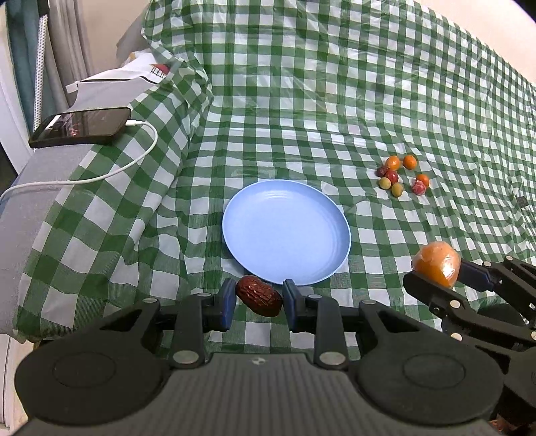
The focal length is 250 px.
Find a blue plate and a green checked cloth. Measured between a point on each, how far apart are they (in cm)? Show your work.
Blue plate: at (283, 230), depth ≈ 38.7 cm
Green checked cloth: at (310, 91), depth ≈ 57.1 cm
Gap in the image plane ≈ 36.4 cm
Depth gap = 57.1 - 38.7 = 18.4 cm
Straight-line distance = √(gap in the image plane² + depth gap²) = √(36.4² + 18.4²) = 40.8 cm
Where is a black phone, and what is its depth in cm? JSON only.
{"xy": [95, 126], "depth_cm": 26.1}
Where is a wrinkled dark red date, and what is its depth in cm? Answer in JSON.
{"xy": [257, 295], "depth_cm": 13.7}
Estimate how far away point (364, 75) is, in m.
0.550
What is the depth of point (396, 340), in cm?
6.2
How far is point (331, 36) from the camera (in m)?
0.492
